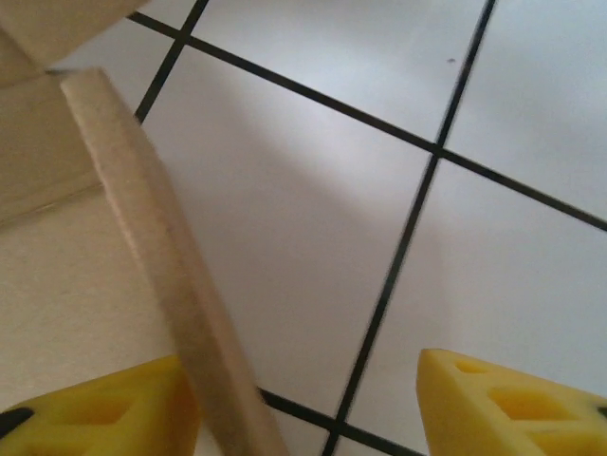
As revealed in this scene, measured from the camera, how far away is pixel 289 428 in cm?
11.6

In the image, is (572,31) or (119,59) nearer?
(119,59)

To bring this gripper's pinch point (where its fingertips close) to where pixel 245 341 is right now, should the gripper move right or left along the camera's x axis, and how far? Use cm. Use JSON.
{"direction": "left", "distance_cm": 2.0}

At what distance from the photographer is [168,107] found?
0.127m

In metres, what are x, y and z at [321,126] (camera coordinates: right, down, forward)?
(0.006, -0.037, 0.132)

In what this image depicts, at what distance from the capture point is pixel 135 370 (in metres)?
0.080

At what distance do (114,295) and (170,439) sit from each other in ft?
0.193

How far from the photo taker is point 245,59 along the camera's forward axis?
13.3cm

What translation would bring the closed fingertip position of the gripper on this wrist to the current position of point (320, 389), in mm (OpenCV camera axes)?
(3, 15, 25)

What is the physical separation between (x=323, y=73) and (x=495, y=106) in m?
0.067

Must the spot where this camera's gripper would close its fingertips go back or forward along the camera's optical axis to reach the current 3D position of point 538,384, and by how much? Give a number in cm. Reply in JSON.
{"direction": "back", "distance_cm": 2.3}

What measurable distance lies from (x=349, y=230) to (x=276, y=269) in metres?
0.028

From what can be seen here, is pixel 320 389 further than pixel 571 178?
No

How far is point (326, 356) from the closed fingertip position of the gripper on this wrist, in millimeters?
28

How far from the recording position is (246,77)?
0.132 metres

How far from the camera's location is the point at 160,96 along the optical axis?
127 mm

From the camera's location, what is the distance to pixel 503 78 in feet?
0.470

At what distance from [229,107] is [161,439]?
0.101 meters

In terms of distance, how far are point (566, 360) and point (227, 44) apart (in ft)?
0.535

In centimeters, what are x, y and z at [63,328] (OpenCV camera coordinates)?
(-7.3, 2.9, 11.3)

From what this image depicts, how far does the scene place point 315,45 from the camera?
137 millimetres

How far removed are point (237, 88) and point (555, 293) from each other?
134mm

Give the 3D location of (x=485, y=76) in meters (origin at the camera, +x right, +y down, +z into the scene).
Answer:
(0.070, -0.060, 0.143)

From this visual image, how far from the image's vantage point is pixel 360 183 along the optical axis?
0.130 metres
